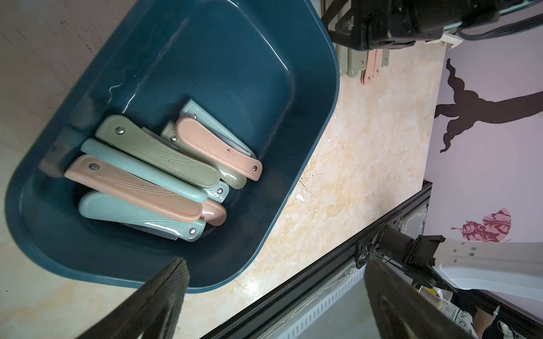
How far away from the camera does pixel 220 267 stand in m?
0.178

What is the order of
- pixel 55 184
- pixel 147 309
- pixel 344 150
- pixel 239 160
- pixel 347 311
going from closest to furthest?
pixel 147 309
pixel 55 184
pixel 239 160
pixel 344 150
pixel 347 311

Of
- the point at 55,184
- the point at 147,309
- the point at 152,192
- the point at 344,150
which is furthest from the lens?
the point at 344,150

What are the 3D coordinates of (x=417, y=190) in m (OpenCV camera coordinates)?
(0.449, 0.075, 0.589)

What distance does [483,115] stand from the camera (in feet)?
1.741

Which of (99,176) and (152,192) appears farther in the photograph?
(152,192)

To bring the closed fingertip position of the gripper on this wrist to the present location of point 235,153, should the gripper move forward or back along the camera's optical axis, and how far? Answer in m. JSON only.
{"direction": "forward", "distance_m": 0.103}

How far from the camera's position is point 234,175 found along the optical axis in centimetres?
21.2

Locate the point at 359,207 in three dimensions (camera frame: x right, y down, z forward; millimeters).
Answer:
(184, 85, 406)

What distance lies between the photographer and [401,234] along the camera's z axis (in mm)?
442

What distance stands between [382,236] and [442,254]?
0.114 meters

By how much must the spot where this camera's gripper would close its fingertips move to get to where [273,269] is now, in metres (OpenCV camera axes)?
(0.001, 0.102, 0.199)

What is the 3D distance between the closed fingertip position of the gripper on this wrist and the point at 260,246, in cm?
9.0

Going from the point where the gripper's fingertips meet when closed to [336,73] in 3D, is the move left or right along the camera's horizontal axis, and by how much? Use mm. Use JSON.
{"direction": "right", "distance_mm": 64}

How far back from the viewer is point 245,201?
0.224m

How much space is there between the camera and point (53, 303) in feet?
0.510

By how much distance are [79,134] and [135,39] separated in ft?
0.210

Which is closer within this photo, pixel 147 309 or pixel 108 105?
pixel 147 309

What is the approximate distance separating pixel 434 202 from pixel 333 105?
2.270 feet

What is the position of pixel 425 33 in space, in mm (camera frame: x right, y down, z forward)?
(127, -103, 158)

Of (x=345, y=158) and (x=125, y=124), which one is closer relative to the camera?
(x=125, y=124)

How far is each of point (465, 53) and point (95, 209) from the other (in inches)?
33.55

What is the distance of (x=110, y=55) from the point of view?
0.097 metres

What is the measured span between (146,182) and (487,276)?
46.5cm

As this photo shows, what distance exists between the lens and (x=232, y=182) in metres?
0.212

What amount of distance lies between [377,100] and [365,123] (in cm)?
5.0

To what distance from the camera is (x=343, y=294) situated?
0.430m
